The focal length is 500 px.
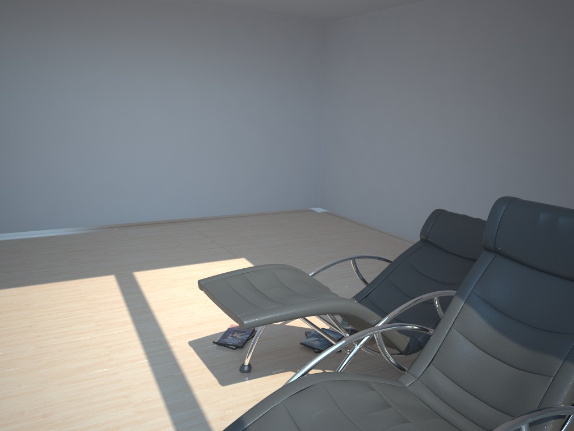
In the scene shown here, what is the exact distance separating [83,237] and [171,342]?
3.12 meters

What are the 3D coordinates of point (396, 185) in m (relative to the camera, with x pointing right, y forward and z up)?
(1.44, 6.57, 0.40)

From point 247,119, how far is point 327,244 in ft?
7.67

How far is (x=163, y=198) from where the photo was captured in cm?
689

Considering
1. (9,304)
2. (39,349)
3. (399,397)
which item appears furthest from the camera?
(9,304)

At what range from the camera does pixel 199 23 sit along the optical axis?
664 centimetres

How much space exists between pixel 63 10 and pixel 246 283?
4.78 meters

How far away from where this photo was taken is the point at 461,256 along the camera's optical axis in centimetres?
337

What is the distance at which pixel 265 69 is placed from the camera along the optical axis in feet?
23.8

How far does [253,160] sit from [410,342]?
501 cm

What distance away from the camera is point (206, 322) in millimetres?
3858

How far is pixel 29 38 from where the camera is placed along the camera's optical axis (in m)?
5.71

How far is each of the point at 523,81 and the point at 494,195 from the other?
46.0 inches

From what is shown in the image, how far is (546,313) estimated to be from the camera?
215 cm

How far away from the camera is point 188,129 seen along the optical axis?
270 inches

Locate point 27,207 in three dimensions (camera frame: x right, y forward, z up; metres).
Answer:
(-3.16, 6.06, 0.10)

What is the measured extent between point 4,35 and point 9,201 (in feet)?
6.22

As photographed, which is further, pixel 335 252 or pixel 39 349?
pixel 335 252

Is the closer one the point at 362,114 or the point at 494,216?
the point at 494,216

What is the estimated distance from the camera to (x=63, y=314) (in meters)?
3.91

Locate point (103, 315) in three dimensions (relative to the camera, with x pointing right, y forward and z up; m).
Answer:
(-1.44, 3.91, -0.79)

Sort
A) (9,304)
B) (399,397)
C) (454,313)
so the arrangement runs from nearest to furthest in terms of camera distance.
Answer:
(399,397) → (454,313) → (9,304)

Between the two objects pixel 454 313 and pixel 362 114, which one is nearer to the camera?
pixel 454 313
